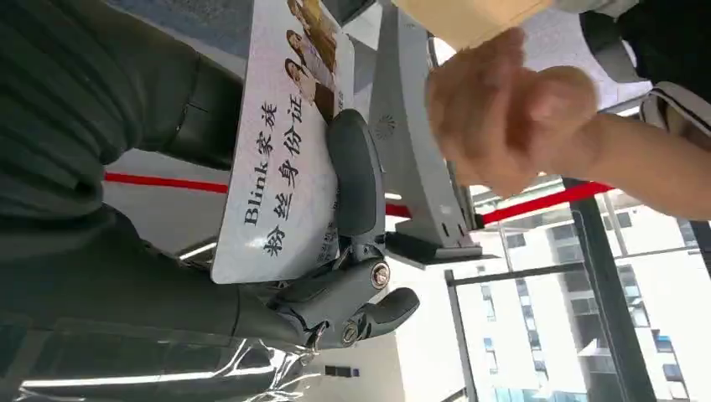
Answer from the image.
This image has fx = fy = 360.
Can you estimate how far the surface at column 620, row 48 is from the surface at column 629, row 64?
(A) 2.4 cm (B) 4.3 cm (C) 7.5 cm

(C)

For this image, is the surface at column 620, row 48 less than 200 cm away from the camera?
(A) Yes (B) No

(A)

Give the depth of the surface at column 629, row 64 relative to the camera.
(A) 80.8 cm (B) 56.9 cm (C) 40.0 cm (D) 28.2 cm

(A)

